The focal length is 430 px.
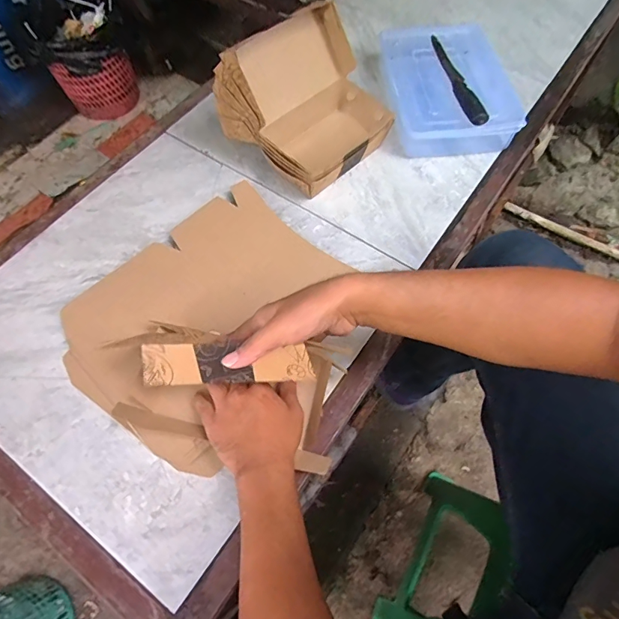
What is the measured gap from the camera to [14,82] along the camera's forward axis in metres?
1.597

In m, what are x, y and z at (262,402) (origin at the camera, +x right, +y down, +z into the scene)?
(-0.051, 0.100, 0.459)

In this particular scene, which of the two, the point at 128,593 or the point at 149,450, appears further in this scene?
the point at 149,450

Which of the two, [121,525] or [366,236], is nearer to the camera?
[121,525]

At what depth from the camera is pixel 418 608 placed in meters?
0.953

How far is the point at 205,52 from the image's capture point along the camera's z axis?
1.980 metres

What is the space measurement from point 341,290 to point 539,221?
1.305m

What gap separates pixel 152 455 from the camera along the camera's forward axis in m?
0.501

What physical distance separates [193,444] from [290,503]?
15.4 cm

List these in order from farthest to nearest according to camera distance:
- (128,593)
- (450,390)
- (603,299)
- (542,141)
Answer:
(542,141), (450,390), (128,593), (603,299)

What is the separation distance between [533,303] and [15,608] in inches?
43.45

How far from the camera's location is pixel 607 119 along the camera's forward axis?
146.2cm

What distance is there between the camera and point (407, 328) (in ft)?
1.341

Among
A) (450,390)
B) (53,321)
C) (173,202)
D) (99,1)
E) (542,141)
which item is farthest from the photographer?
(99,1)

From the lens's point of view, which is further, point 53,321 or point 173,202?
point 173,202

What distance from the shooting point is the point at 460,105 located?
679 mm

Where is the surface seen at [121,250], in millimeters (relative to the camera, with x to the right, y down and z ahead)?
(-278, -87, 631)

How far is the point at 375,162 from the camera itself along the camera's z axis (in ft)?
2.303

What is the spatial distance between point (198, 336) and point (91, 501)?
8.57 inches

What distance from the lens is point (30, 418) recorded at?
0.521 meters

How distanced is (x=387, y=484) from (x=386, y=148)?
31.16 inches

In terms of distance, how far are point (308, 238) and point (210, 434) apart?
0.313m

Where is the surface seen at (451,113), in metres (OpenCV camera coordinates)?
(0.229, -0.316, 0.688)
